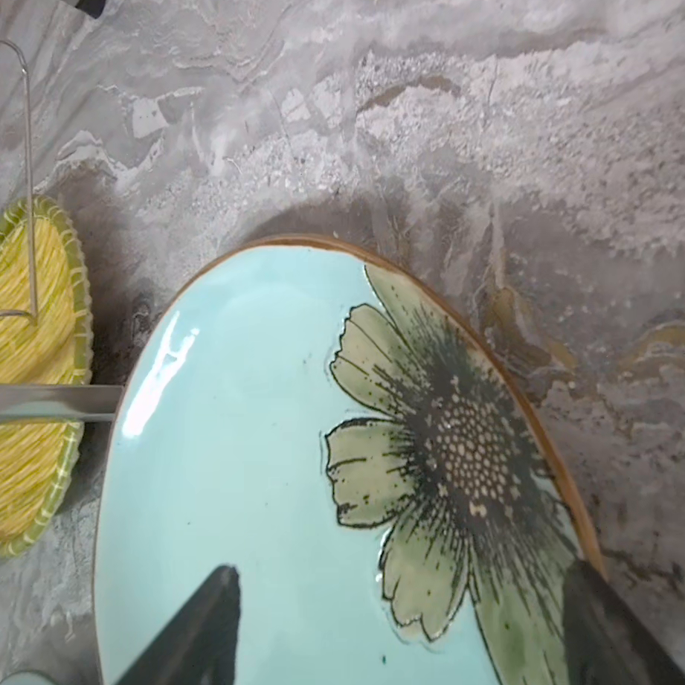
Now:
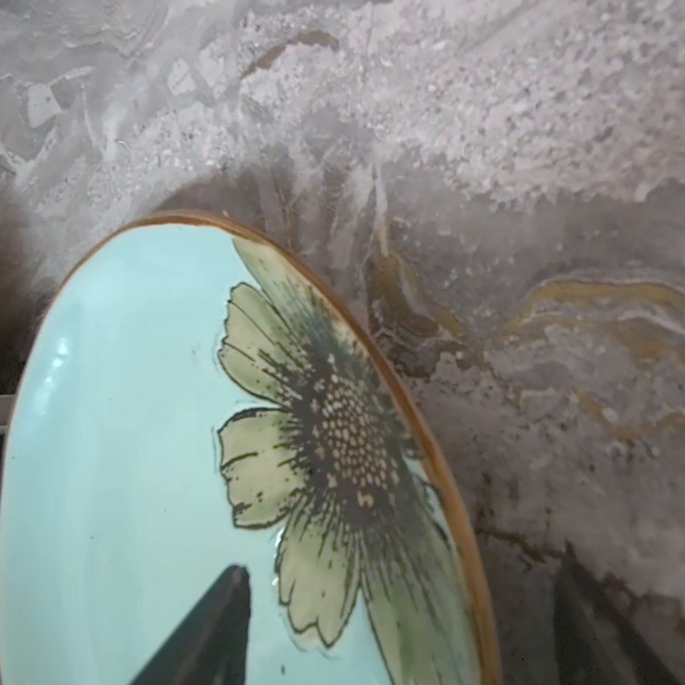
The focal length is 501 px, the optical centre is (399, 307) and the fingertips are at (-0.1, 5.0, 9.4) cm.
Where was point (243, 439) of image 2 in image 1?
[351, 445]
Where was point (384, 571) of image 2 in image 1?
[494, 576]
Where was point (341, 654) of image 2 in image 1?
[445, 649]
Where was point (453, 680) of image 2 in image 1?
[565, 679]
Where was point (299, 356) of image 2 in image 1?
[417, 375]
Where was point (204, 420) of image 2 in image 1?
[311, 425]
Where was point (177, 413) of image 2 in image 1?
[283, 416]
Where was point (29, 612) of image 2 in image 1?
[126, 587]
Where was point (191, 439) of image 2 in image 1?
[297, 441]
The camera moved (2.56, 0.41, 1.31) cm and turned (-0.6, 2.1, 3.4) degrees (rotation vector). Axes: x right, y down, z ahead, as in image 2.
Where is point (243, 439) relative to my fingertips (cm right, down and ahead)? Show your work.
In image 1: (351, 445)
Lens distortion: small
Corrected for the turn = (351, 445) rotated by (0.6, -2.1, -3.4) degrees = (341, 443)
Disparity in x = 341 - 243 = 98 px
Pixels from centre = 341 - 399 = -58 px
Depth = (focal length * move right - pixels from centre * move ahead) / disparity = (501 * 2.56 - (-58) * 1.31) / 98 = (1282.56 - (-75.98)) / 98 = 1358.54 / 98 = 13.9 cm
Right of the camera: about -4.3 cm
Down from the camera: about 3.4 cm
From the fingertips = (right, down, depth) - fingertips = (-4.3, 3.4, 13.9) - (-0.1, 5.0, 9.4) = (-4.2, -1.6, 4.5) cm
Between the fingers? no
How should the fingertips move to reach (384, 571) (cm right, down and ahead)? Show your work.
In image 1: (494, 576)
Lens distortion: small
Corrected for the turn = (494, 576) rotated by (0.6, -2.1, -3.4) degrees = (490, 562)
Disparity in x = 490 - 384 = 106 px
Pixels from centre = 490 - 399 = 91 px
Depth = (focal length * move right - pixels from centre * move ahead) / disparity = (501 * 2.56 - 91 * 1.31) / 106 = (1282.56 - 119.21) / 106 = 1163.35 / 106 = 11.0 cm
Right of the camera: about -0.3 cm
Down from the camera: about 5.4 cm
From the fingertips = (right, down, depth) - fingertips = (-0.3, 5.4, 11.0) - (-0.1, 5.0, 9.4) = (-0.2, 0.4, 1.6) cm
Between the fingers? maybe
